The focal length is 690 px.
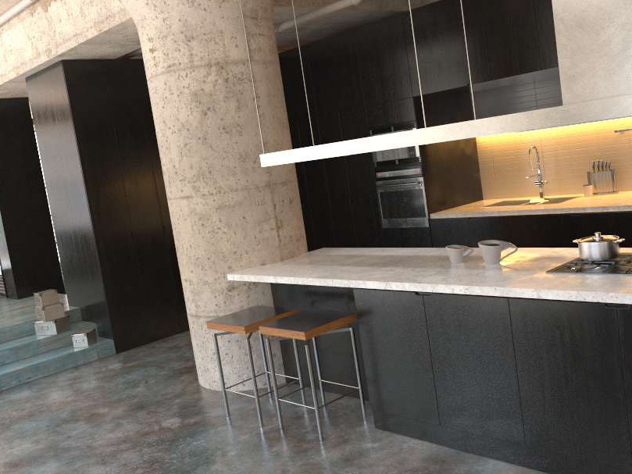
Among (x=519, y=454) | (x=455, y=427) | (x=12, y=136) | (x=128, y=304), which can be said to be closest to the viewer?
(x=519, y=454)

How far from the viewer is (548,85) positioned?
7.02 metres

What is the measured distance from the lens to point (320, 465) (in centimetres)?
393

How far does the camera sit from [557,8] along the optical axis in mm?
3233

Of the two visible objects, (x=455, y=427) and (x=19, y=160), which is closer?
(x=455, y=427)

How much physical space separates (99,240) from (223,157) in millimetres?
2514

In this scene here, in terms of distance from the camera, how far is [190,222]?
538 cm

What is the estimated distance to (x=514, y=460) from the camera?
3577 millimetres

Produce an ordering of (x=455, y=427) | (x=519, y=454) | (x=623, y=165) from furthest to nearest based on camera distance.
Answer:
1. (x=623, y=165)
2. (x=455, y=427)
3. (x=519, y=454)

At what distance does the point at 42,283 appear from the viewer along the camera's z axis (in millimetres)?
9225

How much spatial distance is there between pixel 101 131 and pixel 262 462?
14.2 ft

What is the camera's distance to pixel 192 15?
5095 millimetres

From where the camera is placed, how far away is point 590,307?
10.1 ft

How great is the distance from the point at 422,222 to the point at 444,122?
112 centimetres

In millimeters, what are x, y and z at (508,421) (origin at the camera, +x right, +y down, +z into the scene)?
(986, 946, 3542)

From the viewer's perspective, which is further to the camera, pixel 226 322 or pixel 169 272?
pixel 169 272

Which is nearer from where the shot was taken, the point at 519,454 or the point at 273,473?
the point at 519,454

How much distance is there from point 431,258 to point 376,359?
0.80 metres

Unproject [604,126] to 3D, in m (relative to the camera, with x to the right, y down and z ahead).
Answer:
(2.81, -1.07, 6.67)

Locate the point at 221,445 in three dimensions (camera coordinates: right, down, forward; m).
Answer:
(-0.60, 1.33, 4.43)

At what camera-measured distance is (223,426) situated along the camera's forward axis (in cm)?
475

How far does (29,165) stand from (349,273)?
624 centimetres

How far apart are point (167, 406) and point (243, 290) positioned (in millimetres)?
1061
